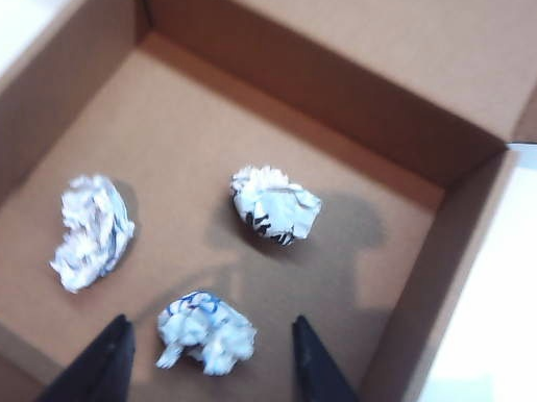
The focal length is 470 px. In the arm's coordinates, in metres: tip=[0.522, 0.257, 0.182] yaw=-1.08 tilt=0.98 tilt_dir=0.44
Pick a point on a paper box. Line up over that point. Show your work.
Paper box: at (358, 27)
Where the gripper would land: (221, 351)
Offset right in the picture ≈ 0.056 m
Offset up in the picture ≈ 0.136 m
Picture right, in the arm's axes = (cos(yaw), sin(yaw)) = (cos(-1.08), sin(-1.08)) = (0.471, -0.882)
Picture up, in the arm's axes = (-sin(yaw), cos(yaw)) = (0.882, 0.471)
Move = offset right × picture right + offset up × picture up = 0.056 × (0.471, -0.882) + 0.136 × (0.882, 0.471) = (0.146, 0.015) m
Goal = tip + move = (0.522, 0.257) + (0.146, 0.015) = (0.668, 0.272) m
Length of the move = √(0.146² + 0.015²) = 0.147 m
Already lined up (within 0.02 m)? 0.147 ≥ 0.02, so no
